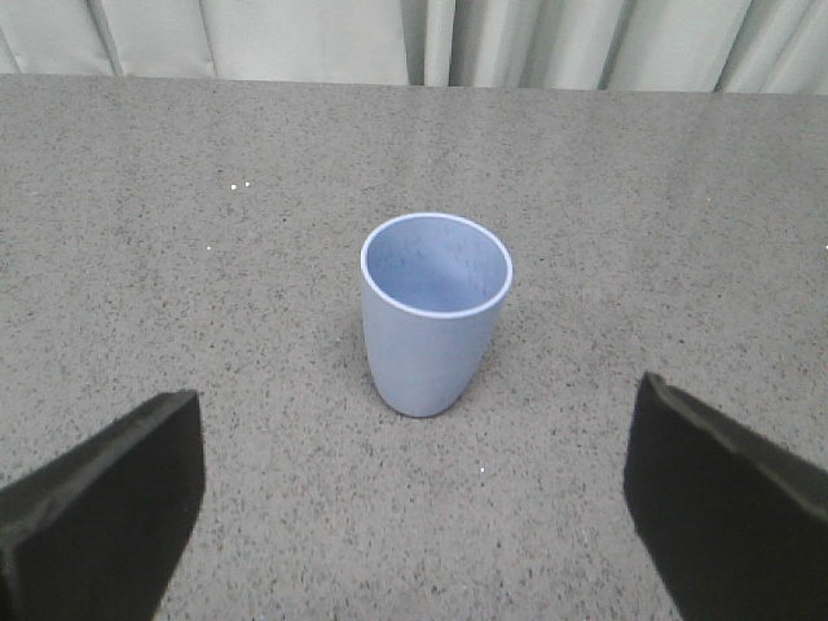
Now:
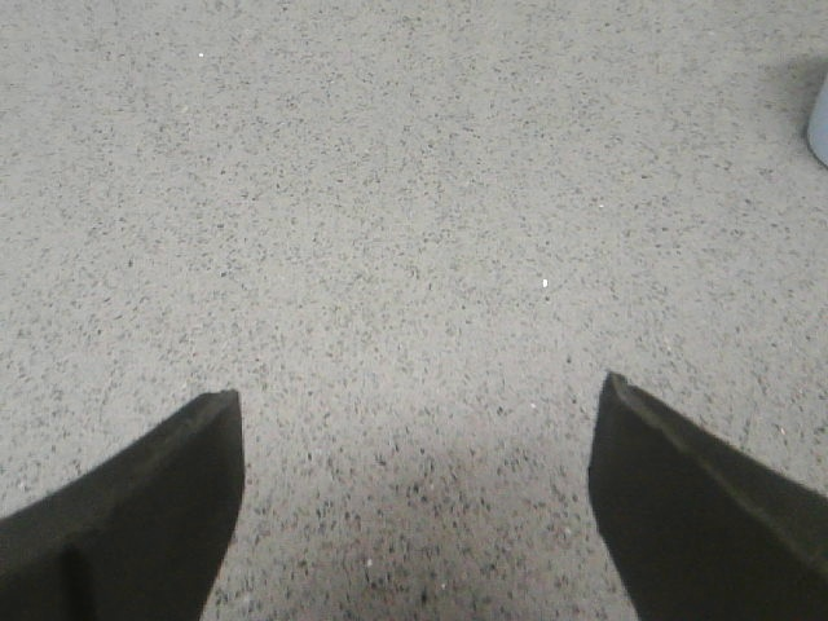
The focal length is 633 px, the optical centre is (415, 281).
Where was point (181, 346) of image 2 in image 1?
hidden
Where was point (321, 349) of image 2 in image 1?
[277, 516]
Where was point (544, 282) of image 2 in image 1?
[481, 469]
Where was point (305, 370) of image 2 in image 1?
[260, 535]
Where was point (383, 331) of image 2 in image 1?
[335, 503]
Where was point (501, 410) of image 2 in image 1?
[435, 588]
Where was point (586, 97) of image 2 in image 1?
[525, 314]
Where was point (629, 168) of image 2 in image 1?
[557, 376]
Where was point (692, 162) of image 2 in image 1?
[609, 376]
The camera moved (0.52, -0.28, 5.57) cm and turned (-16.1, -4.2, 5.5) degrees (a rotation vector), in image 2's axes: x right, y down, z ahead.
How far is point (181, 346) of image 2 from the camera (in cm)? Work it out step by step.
Same point in image 1: hidden, so can't triangulate
Depth ≈ 30.2 cm
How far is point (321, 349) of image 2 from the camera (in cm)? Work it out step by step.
Same point in image 1: (277, 516)
Lens distortion: small
Without the rotation = (277, 516) rotated by (16.1, 4.2, -5.5) degrees = (345, 336)
Disparity in x = 345 − 321 = 24 px
Pixels from centre = 345 − 415 = -70 px
Depth = (focal length × move right − pixels from centre × move ahead) / disparity = (633 × 0.52 − (-70) × 5.57) / 24 = (329.16 − (-389.9)) / 24 = 719.06 / 24 = 30.0 cm
